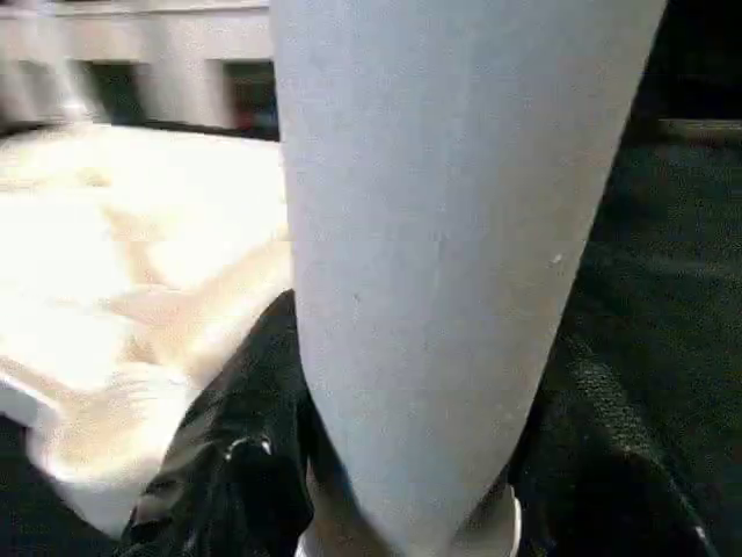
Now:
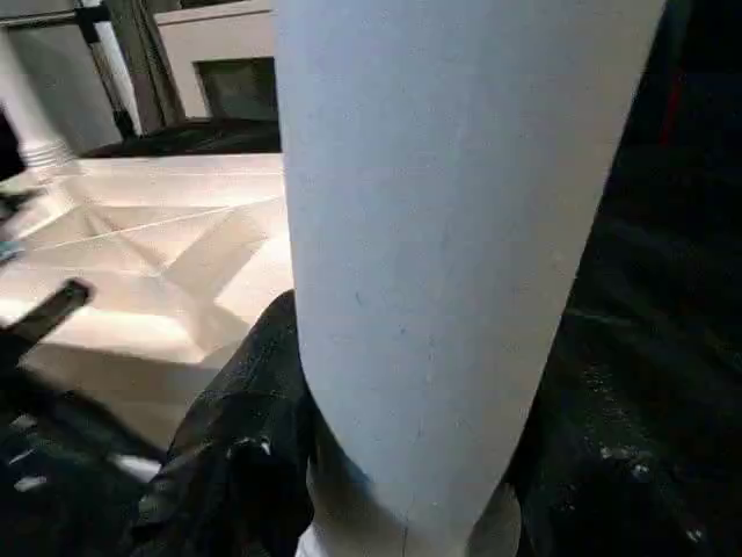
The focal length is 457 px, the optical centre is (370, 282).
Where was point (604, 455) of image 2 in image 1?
on the gripper
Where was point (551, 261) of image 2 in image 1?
on the gripper
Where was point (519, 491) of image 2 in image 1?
on the gripper
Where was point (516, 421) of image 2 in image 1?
on the gripper
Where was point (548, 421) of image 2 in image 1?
on the gripper
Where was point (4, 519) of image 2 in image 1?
out of view
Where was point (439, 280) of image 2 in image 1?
moved
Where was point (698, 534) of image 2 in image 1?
on the gripper
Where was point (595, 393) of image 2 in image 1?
on the gripper
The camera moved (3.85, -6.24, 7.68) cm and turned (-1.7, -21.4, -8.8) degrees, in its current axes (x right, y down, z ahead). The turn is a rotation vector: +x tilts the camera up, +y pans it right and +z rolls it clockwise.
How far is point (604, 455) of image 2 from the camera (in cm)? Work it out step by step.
In image 1: it moves with the camera, so can't triangulate
Estimated depth ≈ 5.7 cm
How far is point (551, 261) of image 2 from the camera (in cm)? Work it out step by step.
In image 1: it moves with the camera, so can't triangulate
Estimated depth ≈ 5.3 cm
